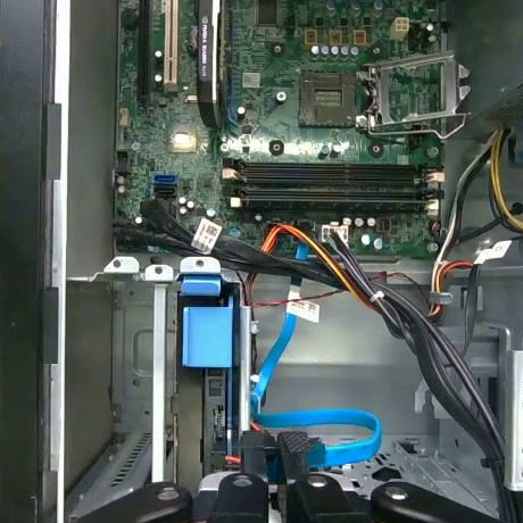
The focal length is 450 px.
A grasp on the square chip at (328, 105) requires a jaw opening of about 40 mm.
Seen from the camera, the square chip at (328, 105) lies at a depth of 338 mm.
